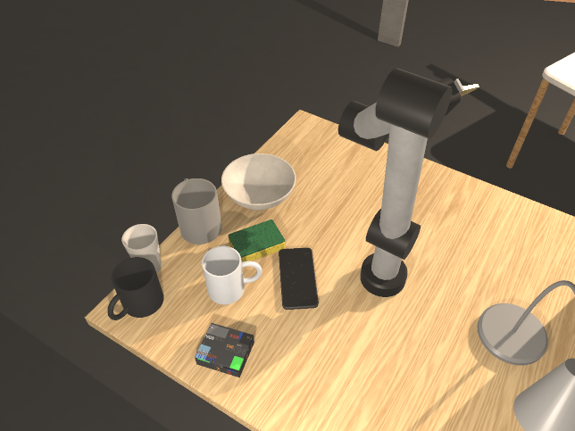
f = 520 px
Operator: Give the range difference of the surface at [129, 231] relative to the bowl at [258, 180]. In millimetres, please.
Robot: Approximately -216 mm.
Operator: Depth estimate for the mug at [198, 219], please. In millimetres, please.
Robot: 1037 mm, roughly.
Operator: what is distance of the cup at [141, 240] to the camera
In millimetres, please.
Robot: Roughly 1028 mm.
